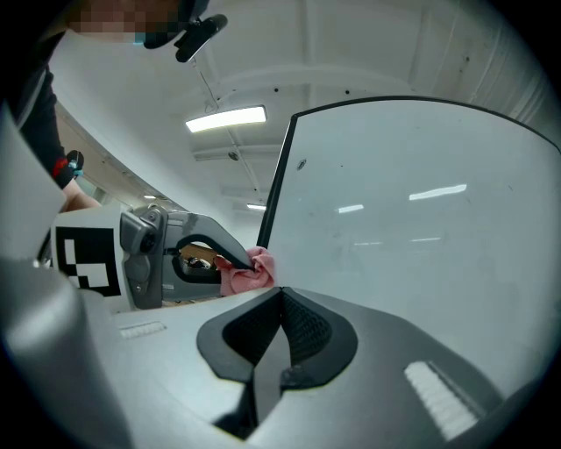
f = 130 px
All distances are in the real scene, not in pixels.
The segment joining the point at (391, 294) and the point at (235, 231) has a length of 5.39 metres.
The segment joining the point at (197, 197) and the point at (258, 118) has a length of 3.01 metres.
The segment joining the point at (264, 146) and the point at (259, 189) has a length of 1.63 metres.
The point at (264, 146) appears at a camera distance of 2.49 metres.
From where the picture was taken, the point at (391, 294) is about 0.10 metres away.
Measured from the camera, the point at (258, 118) is 1.33 metres away.
